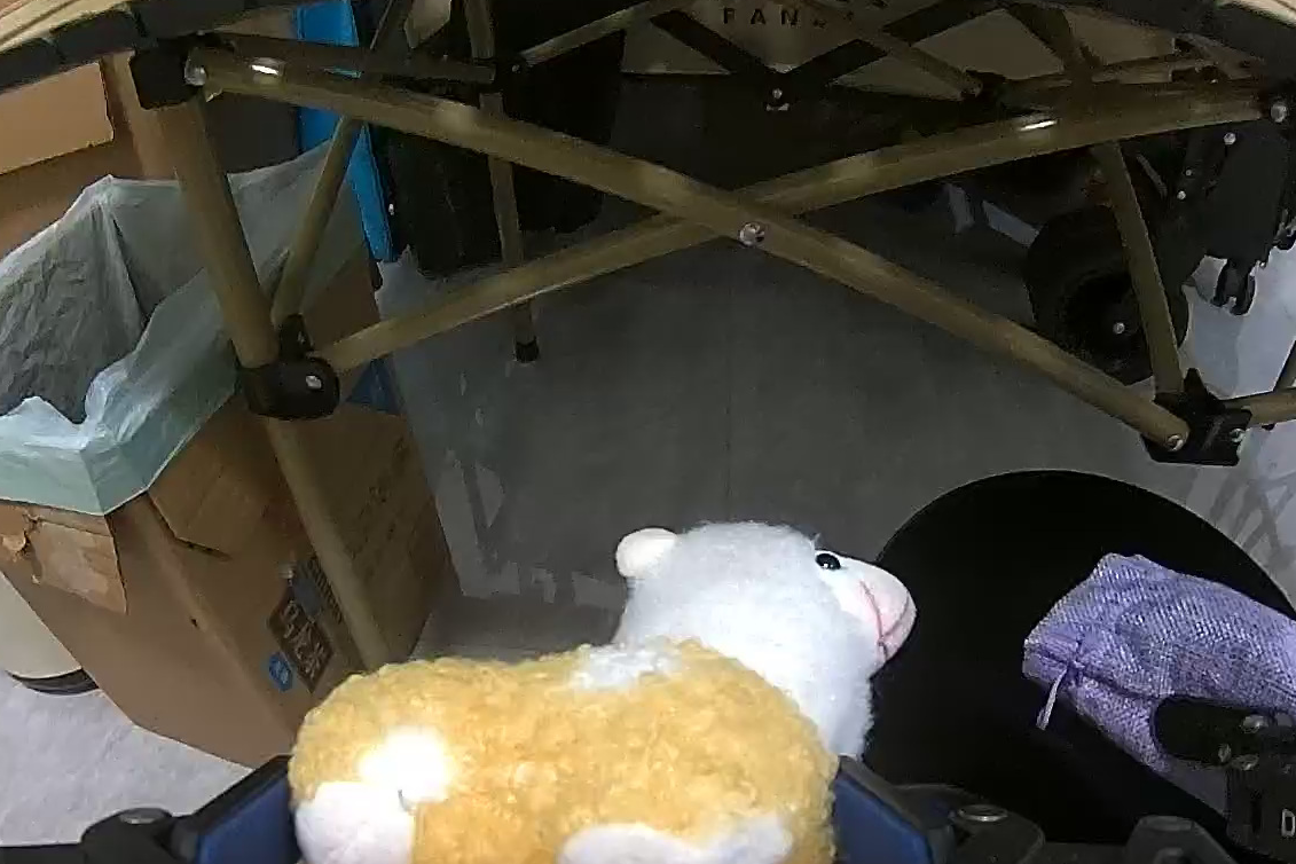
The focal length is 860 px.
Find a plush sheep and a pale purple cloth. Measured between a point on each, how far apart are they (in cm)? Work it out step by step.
Plush sheep: at (613, 817), depth ~ 10.6 cm
Pale purple cloth: at (1141, 636), depth ~ 22.0 cm
Gap in the image plane ~ 17.2 cm
Depth gap = 22.0 - 10.6 = 11.4 cm
Distance = sqrt(gap in the image plane**2 + depth gap**2) = sqrt(17.2**2 + 11.4**2) = 20.6 cm
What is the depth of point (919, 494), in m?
0.69
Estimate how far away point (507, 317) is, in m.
0.90
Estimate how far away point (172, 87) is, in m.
0.24
